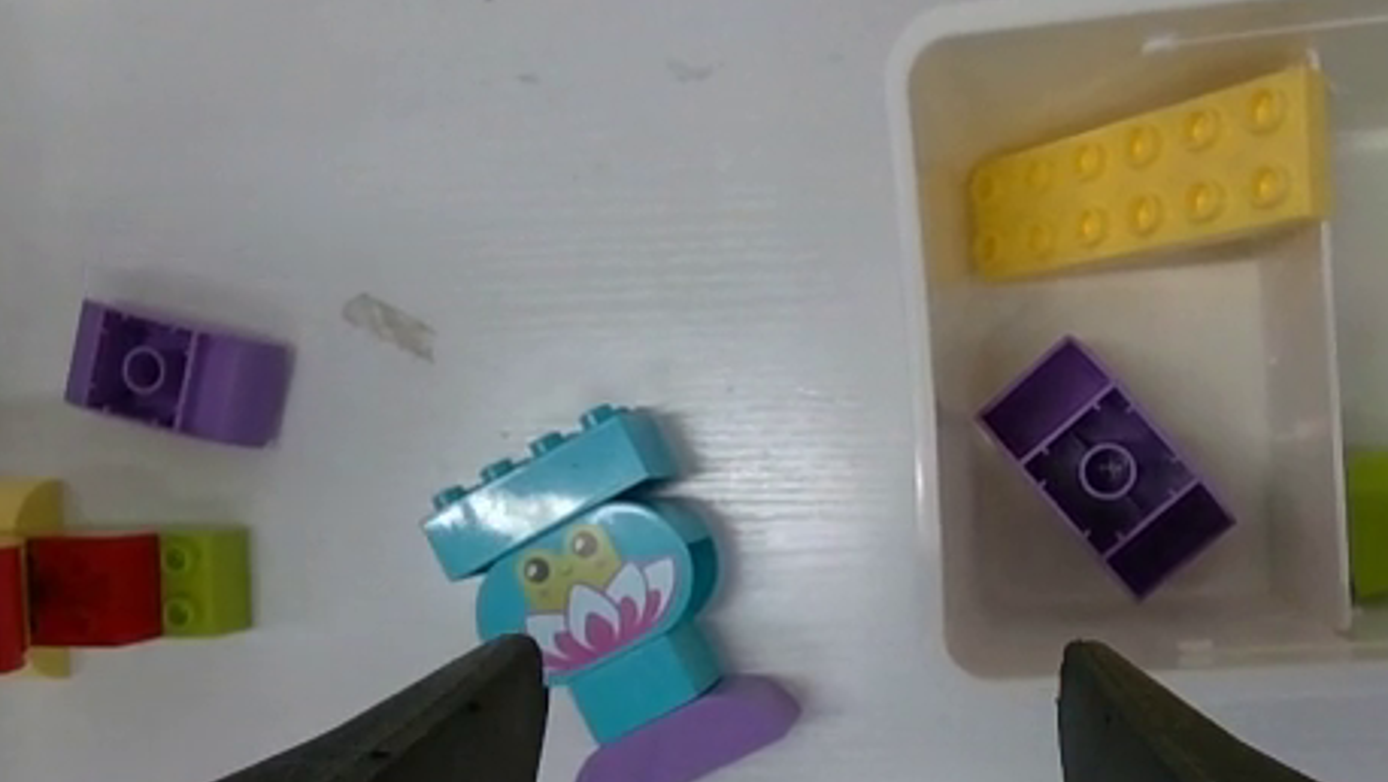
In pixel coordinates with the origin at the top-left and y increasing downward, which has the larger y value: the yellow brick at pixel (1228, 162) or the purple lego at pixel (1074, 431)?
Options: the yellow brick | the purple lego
the purple lego
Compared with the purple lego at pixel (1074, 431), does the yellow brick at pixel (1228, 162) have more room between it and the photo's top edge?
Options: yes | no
no
